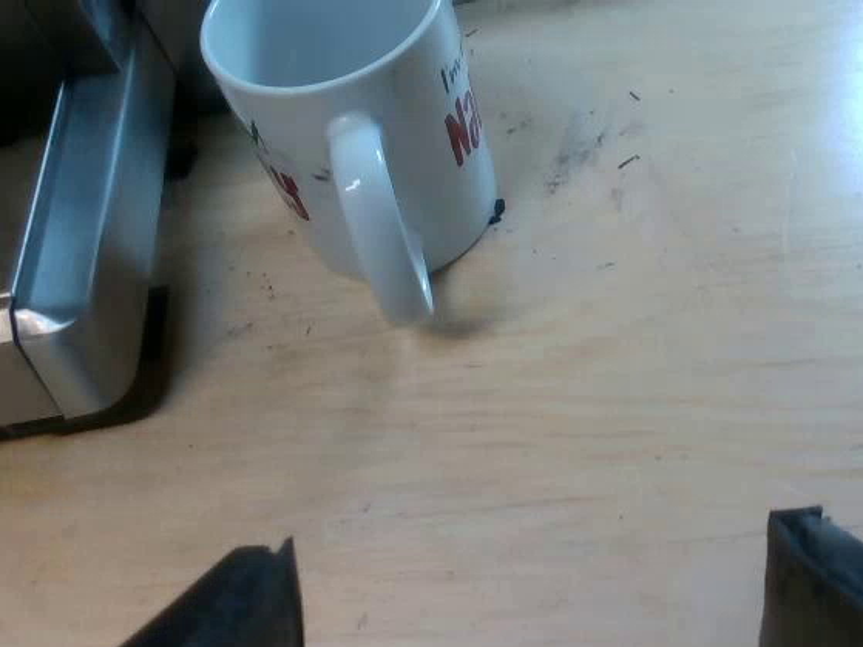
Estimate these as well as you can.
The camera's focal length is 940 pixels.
Planning a pinch grasp: is the handle narrower than the 0.04 m finger gap? Answer in JSON.
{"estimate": true}
Before I go further, how long is the handle? I need it in m. Answer in JSON.
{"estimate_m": 0.068}
How far is the machine from where the picture was taken? I need it in m. Answer in JSON.
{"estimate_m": 0.331}
